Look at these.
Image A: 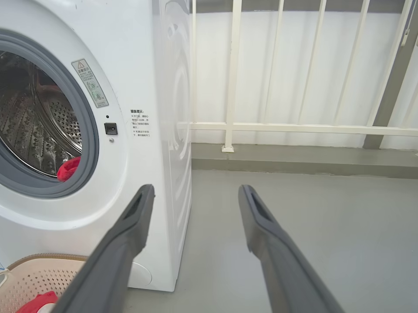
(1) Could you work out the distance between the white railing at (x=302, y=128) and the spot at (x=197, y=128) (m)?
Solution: 0.626 m
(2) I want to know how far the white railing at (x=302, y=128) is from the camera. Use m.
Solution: 1.318 m
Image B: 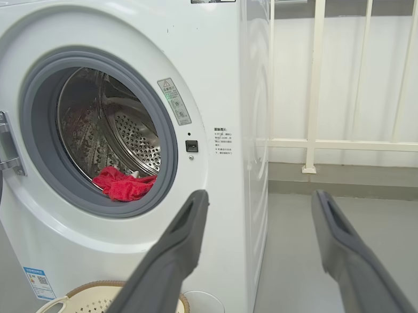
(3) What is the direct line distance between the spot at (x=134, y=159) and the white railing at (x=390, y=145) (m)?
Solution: 1.182 m
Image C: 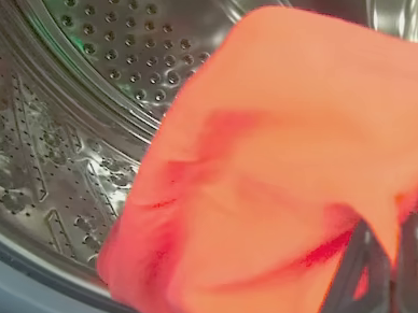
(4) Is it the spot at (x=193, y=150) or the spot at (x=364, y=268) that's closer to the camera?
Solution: The spot at (x=364, y=268)
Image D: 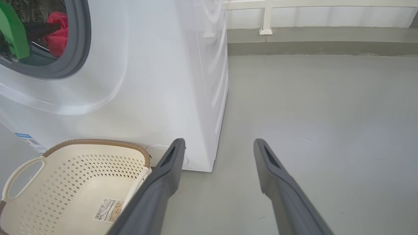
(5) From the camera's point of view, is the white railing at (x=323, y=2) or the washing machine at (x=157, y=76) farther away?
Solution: The white railing
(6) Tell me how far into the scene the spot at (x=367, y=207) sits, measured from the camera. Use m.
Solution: 0.374 m
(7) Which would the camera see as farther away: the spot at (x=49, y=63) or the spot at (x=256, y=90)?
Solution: The spot at (x=256, y=90)
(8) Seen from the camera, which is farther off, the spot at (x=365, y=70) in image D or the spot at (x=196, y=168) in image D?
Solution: The spot at (x=365, y=70) in image D
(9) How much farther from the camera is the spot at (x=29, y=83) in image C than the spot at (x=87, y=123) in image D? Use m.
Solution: 0.088 m
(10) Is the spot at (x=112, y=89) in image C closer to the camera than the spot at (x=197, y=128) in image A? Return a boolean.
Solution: True
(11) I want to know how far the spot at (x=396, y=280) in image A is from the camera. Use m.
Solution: 0.636 m
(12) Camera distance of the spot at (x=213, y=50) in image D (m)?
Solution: 0.415 m
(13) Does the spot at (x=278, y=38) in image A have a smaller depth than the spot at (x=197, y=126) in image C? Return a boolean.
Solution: False
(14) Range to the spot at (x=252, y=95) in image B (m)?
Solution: 0.505 m
